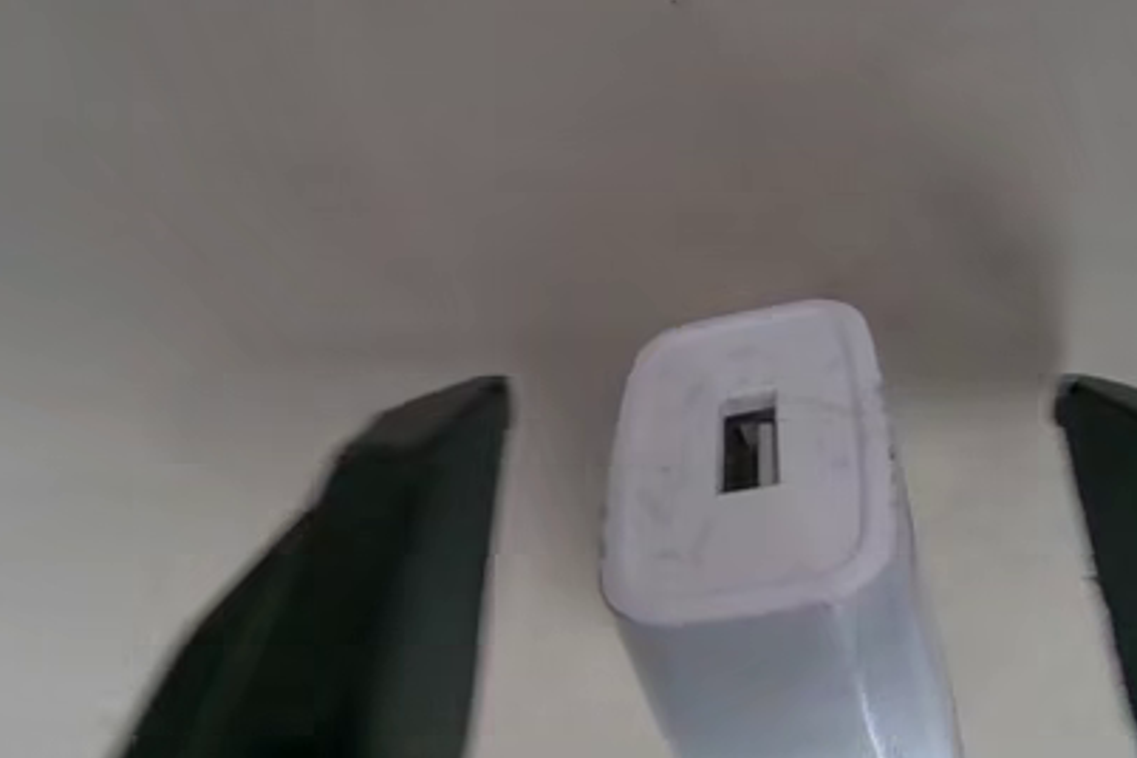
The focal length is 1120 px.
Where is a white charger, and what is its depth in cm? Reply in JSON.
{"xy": [745, 502], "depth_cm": 8.6}
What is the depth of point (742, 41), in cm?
8.7
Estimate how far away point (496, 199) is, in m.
0.10
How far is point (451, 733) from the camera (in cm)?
8.7
